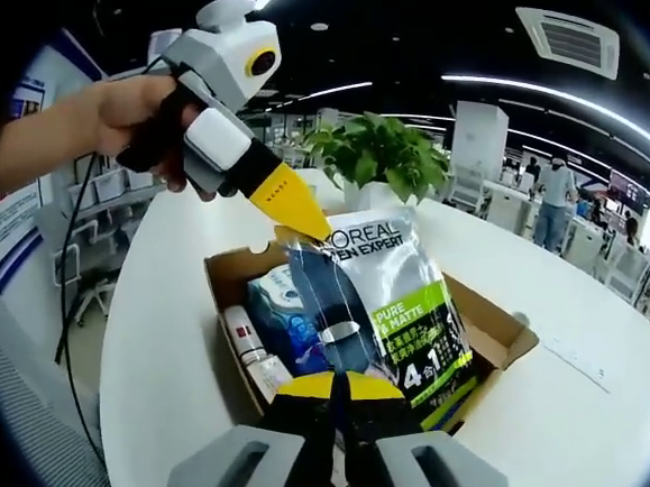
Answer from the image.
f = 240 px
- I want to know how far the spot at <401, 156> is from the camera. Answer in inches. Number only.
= 20.3
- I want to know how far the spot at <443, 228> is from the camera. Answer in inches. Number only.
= 26.7
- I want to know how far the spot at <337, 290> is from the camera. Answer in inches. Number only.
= 5.0
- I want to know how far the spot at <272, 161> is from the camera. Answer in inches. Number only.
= 4.4
